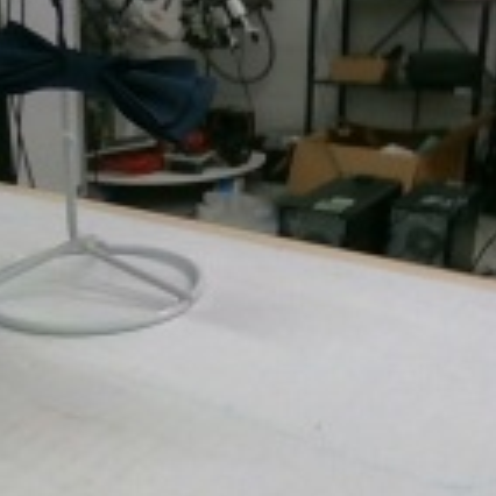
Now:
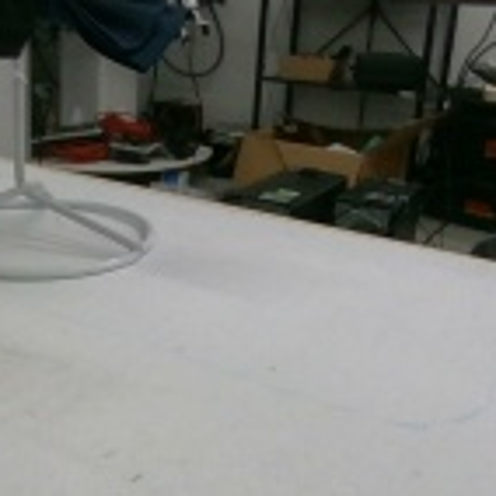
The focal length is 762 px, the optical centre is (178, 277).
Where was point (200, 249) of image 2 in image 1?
[249, 294]
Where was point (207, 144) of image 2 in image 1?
[261, 151]
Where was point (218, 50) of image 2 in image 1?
[268, 55]
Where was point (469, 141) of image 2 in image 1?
out of view
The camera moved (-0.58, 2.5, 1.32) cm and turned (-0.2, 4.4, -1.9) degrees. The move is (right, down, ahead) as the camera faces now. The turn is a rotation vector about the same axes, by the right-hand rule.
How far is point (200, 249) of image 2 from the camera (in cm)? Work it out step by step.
Same point in image 1: (249, 294)
Lens distortion: small
With the camera's turn undone = (249, 294) rotated by (0.2, -4.4, 1.9) degrees = (190, 293)
Shift in y = 293 - 249 = 44 px
Pixels from centre = 293 - 277 = 16 px
Depth = (focal length * move down - pixels from centre * move ahead) / shift = (762 * 2.5 - 16 * 1.32) / 44 = (1905 - 21.12) / 44 = 1883.88 / 44 = 42.8 cm
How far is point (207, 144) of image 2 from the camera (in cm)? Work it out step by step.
Same point in image 1: (261, 151)
Lens distortion: small
With the camera's turn undone = (261, 151) rotated by (0.2, -4.4, 1.9) degrees = (206, 151)
Shift in y = 151 - 144 = 7 px, too small to triangulate
Depth ≈ 336.4 cm
